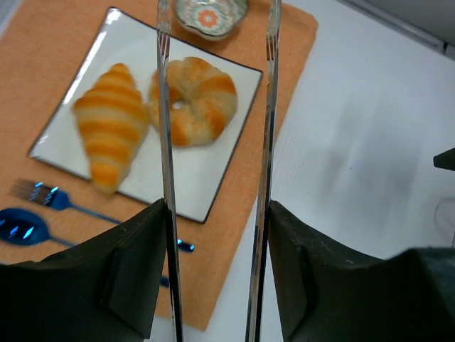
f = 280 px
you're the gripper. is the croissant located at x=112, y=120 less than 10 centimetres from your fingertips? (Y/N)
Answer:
N
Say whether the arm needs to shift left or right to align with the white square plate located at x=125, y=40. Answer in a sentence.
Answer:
Measured against the claw, the white square plate located at x=125, y=40 lies left.
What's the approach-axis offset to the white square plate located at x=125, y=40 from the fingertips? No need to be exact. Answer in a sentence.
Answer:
The approach-axis offset between the TCP and the white square plate located at x=125, y=40 is 28 centimetres.
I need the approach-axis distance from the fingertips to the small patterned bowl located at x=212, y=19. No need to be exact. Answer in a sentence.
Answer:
The forward offset of the small patterned bowl located at x=212, y=19 from the gripper's fingertips along the gripper's axis is 33 centimetres.
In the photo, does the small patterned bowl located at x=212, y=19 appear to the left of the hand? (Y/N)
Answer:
Y
